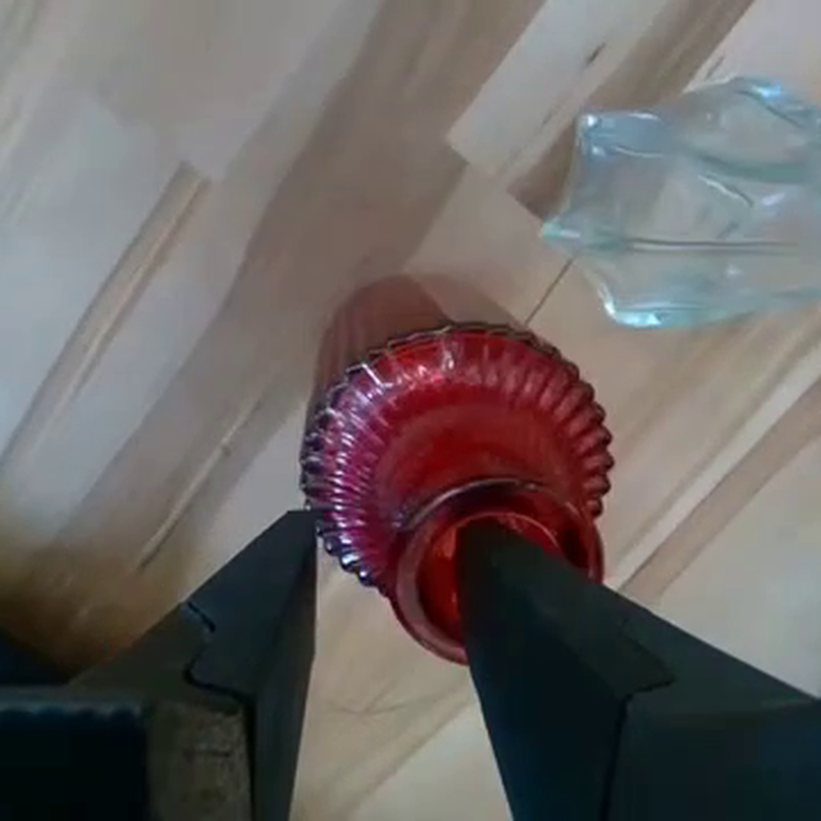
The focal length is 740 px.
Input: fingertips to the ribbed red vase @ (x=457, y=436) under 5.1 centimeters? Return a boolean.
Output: True
